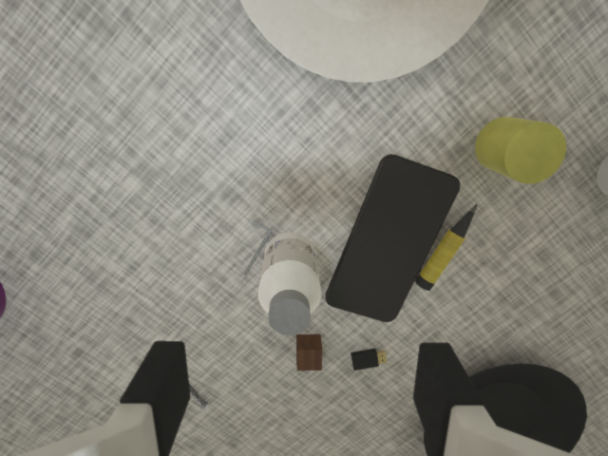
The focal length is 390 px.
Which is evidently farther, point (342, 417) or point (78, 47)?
point (342, 417)

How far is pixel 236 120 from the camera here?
1.082 feet

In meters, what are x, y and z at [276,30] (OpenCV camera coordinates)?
(-0.020, -0.148, 0.295)

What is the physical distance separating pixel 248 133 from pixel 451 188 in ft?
0.605

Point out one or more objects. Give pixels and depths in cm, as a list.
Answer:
- phone [391,237]: 36.2 cm
- hex key [261,245]: 36.7 cm
- cylinder [521,148]: 29.3 cm
- marker [445,252]: 36.0 cm
- bolt [199,398]: 42.2 cm
- cube [309,352]: 38.3 cm

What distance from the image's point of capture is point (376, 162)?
0.346m

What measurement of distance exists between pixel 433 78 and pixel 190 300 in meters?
0.301

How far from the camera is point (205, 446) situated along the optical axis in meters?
0.455

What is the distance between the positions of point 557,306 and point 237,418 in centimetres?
36.3

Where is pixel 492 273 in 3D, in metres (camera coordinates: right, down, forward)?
(0.186, 0.045, 0.387)

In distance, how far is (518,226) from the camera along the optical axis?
0.370 meters

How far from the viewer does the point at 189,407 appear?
0.434 m

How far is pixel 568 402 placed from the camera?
427 millimetres

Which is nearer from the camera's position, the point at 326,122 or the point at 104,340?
the point at 326,122

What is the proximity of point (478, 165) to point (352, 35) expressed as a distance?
157 mm

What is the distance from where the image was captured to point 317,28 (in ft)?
0.980

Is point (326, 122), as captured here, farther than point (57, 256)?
No

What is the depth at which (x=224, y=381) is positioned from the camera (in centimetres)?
42.3
